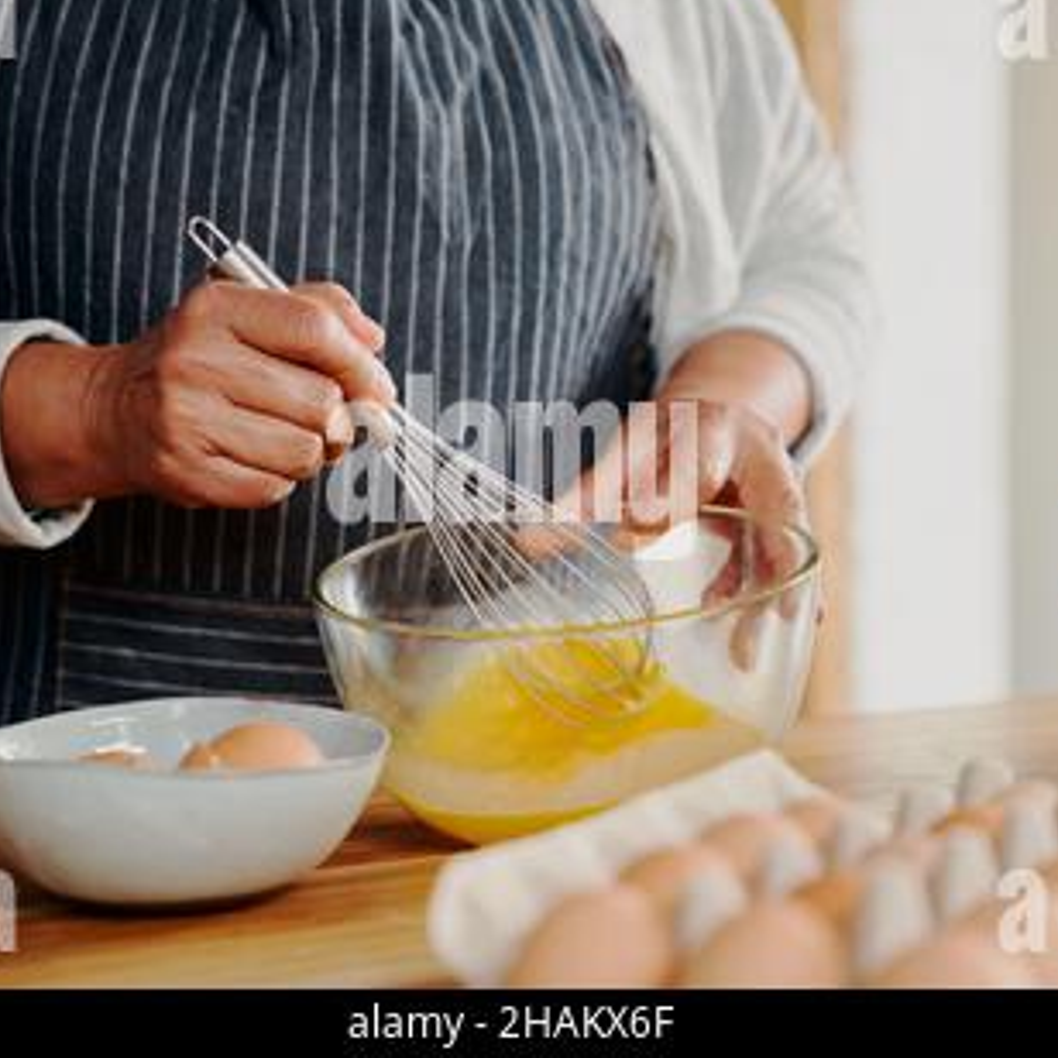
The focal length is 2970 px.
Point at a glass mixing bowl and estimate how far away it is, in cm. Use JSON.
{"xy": [575, 736], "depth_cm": 108.7}
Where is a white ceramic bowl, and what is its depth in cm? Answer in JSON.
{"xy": [163, 802], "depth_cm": 99.5}
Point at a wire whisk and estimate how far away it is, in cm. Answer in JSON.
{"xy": [506, 551], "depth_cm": 118.1}
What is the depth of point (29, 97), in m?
1.369
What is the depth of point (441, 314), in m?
1.422
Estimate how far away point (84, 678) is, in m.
1.389
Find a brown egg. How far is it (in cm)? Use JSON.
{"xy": [771, 953], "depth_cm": 85.1}
